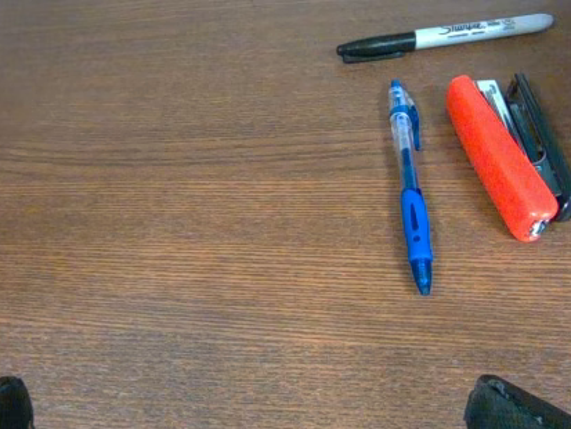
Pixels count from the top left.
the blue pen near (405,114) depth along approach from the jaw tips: 19.4 cm
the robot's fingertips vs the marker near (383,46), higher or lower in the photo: lower
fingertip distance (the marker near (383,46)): 27.1 cm
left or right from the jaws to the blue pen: right
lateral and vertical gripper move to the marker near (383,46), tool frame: right by 8.6 cm / up by 5.6 cm
